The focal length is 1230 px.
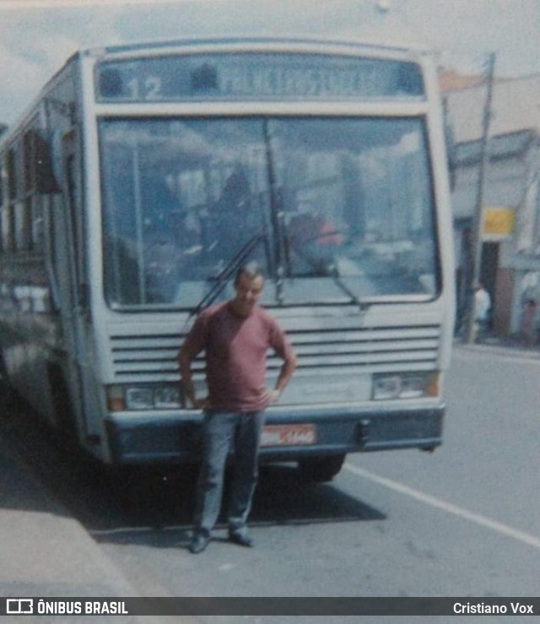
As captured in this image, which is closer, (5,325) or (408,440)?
(408,440)

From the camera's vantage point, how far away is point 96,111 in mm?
6715

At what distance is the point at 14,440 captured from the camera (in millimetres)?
10508

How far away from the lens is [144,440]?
22.0ft

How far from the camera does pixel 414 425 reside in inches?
278

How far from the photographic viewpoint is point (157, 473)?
28.7 ft

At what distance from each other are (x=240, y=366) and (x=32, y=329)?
3.18 m

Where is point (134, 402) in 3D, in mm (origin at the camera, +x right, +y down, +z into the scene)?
(-736, 491, 6676)

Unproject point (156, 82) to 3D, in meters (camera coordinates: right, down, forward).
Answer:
(-0.63, -1.27, 6.80)

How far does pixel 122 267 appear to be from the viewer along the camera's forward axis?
264 inches

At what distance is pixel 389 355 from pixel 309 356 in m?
0.47

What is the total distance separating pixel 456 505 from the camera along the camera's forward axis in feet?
25.8

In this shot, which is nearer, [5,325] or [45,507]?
[45,507]

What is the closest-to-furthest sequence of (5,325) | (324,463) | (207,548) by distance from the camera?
(207,548) < (324,463) < (5,325)

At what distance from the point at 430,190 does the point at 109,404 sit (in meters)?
2.23

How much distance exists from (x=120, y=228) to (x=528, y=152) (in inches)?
918

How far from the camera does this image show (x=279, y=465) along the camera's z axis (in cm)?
912

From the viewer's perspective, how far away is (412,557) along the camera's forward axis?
6.50 meters

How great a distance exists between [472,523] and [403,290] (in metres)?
1.50

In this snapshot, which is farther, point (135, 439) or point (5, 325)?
point (5, 325)

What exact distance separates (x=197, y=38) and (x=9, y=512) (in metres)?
2.91

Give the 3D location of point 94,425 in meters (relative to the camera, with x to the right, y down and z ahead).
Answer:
(-1.00, 0.65, 7.05)

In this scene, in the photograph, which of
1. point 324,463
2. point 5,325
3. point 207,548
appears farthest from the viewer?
point 5,325
